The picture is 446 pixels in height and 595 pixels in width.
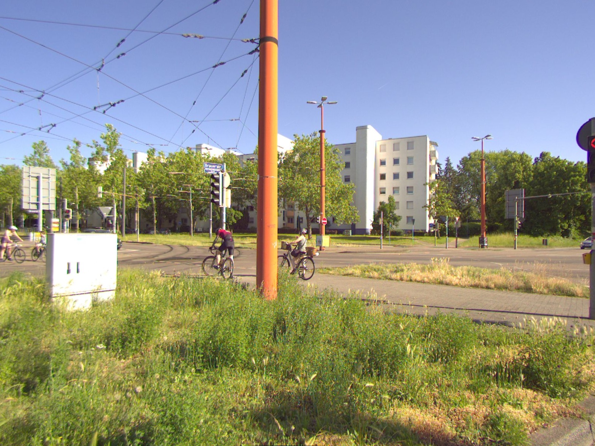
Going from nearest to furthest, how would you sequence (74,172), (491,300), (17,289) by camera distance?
1. (17,289)
2. (491,300)
3. (74,172)

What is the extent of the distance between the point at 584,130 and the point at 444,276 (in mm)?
5402

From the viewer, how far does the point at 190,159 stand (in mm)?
53019

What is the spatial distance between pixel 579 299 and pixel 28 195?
113ft

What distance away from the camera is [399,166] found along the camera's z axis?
2842 inches

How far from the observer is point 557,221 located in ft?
191

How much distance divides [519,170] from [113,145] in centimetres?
7445

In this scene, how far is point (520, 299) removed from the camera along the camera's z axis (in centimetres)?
814

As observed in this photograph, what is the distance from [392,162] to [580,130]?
223ft

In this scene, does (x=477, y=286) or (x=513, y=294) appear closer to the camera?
(x=513, y=294)

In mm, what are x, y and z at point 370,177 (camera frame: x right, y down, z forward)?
(14290, -8555, 72537)

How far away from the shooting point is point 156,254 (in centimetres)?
2307

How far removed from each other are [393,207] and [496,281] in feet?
208

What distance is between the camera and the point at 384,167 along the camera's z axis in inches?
2893

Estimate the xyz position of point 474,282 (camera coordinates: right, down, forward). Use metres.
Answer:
(5.06, 1.64, 10.63)

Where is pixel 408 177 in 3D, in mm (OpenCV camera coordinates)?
(21478, -8386, 71380)

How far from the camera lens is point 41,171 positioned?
29319 millimetres

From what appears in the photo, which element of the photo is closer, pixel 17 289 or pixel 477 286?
pixel 17 289

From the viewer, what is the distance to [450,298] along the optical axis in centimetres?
820

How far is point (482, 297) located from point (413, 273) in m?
3.47

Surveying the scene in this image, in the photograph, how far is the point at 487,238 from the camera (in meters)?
53.8

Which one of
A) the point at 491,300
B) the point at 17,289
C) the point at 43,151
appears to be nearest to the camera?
the point at 17,289

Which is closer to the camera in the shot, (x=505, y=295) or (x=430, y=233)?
(x=505, y=295)
